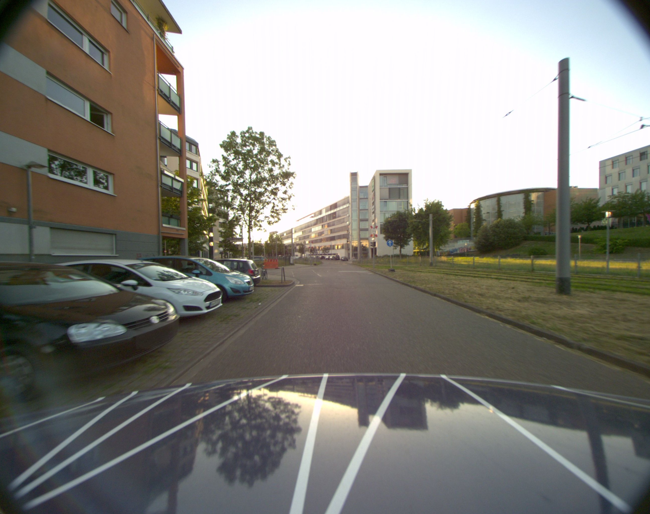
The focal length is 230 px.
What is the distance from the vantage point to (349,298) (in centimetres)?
908

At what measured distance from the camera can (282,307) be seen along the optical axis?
7.77 m

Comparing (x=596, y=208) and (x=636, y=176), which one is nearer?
(x=596, y=208)

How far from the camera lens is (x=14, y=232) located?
730cm

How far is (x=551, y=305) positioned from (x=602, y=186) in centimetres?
9560

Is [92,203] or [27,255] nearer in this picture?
[27,255]

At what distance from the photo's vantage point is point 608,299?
7.08 m

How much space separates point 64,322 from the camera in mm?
2764

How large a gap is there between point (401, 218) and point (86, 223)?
46643 millimetres

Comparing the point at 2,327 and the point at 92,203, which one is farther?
the point at 92,203

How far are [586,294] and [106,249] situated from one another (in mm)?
19278

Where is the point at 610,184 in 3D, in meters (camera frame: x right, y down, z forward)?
(78.65, -20.73, 63.23)

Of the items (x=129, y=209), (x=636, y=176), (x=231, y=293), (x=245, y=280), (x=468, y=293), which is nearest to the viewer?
(x=231, y=293)

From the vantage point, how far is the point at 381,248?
61.9 meters

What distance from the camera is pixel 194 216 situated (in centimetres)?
1962

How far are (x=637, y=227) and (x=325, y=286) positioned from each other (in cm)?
6985

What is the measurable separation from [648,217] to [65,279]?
9987 cm

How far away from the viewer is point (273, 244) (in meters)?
38.2

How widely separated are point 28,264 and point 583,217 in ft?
301

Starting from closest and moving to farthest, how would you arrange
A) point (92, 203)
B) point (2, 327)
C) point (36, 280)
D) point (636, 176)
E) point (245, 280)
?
point (2, 327)
point (36, 280)
point (245, 280)
point (92, 203)
point (636, 176)

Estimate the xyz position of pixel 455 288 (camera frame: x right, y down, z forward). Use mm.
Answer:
(5624, 1275, 9973)

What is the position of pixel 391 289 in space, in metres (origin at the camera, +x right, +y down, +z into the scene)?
(3.26, 1.49, 11.36)

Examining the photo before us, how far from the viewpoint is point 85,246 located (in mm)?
9507
